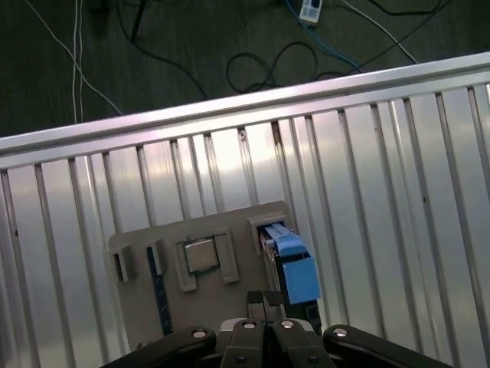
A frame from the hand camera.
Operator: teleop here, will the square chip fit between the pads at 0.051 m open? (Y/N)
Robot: Y
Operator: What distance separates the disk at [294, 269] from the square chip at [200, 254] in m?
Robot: I get 0.161 m.
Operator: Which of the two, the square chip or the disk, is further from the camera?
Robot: The square chip is farther.
